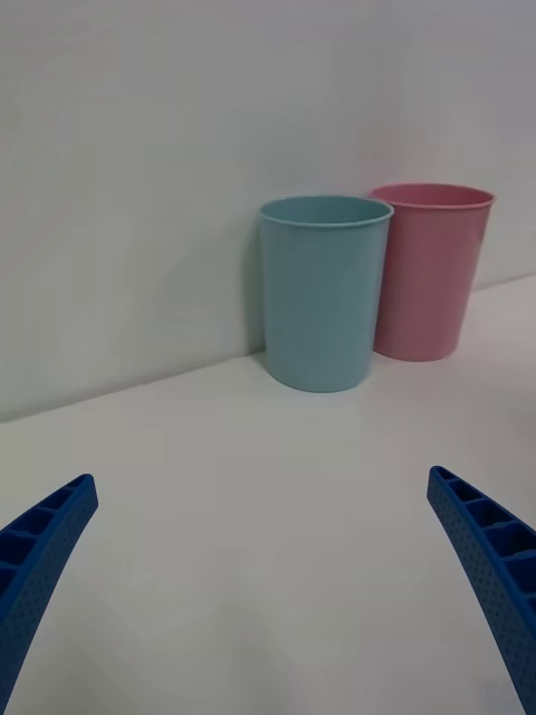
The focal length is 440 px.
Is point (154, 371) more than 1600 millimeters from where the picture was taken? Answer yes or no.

No

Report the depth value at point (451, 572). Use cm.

Close to 34.5 centimeters.

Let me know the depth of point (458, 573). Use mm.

343 millimeters or so.

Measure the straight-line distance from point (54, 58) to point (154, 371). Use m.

approx 0.373 meters

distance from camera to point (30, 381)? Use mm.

It's about 556 millimeters away.

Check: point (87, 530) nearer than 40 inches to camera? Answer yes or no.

Yes

